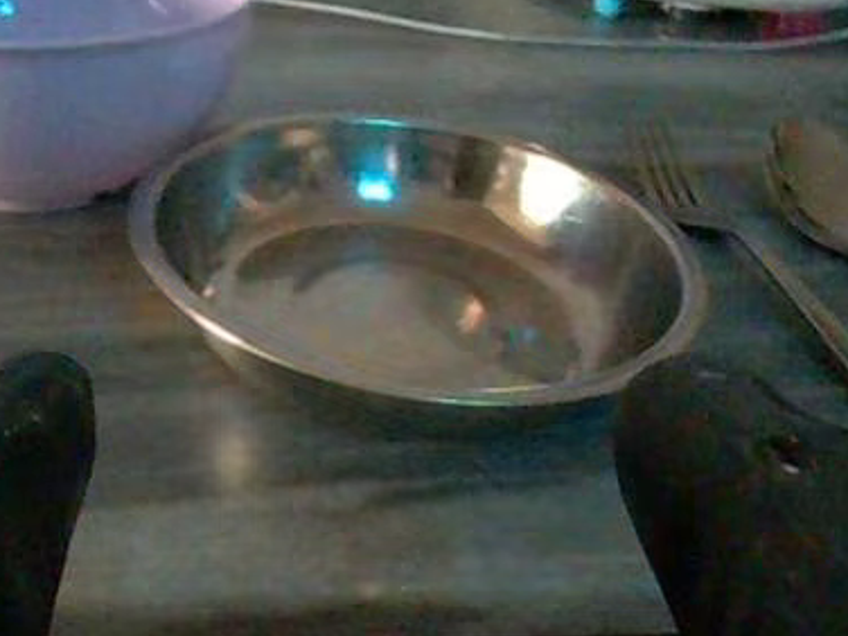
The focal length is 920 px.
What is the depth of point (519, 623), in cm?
17.6
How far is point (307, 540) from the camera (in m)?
0.185
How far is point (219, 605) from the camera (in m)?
0.173
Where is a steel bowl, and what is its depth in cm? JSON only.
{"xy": [418, 274], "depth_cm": 25.9}
